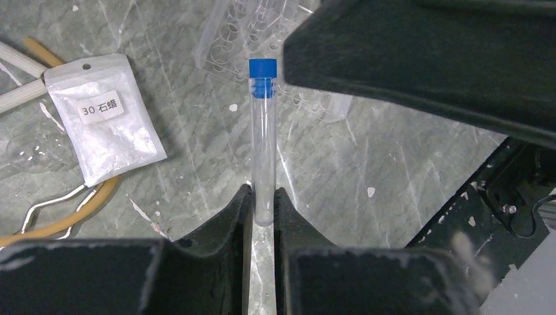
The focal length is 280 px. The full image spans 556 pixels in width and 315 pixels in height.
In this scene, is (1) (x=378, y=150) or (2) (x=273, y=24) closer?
(2) (x=273, y=24)

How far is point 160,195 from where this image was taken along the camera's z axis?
0.787 ft

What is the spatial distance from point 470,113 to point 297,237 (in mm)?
53

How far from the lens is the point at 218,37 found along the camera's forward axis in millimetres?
250

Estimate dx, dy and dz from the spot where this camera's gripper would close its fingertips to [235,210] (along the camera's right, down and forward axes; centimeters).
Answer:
(-1.0, 0.2, -4.2)

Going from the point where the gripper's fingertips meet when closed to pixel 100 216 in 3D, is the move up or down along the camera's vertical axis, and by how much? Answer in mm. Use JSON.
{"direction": "down", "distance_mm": 29}

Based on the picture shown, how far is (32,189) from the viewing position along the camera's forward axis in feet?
0.71

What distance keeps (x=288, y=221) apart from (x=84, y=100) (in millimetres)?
198

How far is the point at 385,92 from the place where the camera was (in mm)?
69

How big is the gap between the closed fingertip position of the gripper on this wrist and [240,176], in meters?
0.11

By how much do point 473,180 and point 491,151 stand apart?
4.2 centimetres

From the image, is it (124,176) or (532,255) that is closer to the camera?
(124,176)

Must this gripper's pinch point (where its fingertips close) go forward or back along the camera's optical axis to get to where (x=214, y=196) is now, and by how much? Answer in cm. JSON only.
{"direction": "forward", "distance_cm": 10.1}

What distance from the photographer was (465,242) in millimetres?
315

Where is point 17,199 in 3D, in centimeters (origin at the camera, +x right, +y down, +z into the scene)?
(-19.9, 3.1, 21.5)

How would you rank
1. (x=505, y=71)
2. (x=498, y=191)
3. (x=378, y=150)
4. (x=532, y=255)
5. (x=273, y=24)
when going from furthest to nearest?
1. (x=532, y=255)
2. (x=498, y=191)
3. (x=378, y=150)
4. (x=273, y=24)
5. (x=505, y=71)

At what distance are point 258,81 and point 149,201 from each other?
16.6 centimetres

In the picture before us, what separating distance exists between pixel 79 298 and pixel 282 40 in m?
0.27

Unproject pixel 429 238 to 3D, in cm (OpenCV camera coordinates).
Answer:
(16.5, 8.6, 30.4)

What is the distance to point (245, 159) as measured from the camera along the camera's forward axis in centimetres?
25.7

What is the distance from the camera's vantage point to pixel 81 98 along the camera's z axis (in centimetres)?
21.0

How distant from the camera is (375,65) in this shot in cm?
6.7

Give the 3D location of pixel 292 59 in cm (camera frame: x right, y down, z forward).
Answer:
(0.4, -2.6, 7.2)

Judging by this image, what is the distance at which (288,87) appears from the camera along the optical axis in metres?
0.27

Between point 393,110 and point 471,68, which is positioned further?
point 393,110

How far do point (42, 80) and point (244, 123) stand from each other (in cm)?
15.7

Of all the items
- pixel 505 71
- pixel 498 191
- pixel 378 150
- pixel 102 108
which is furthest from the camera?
pixel 498 191
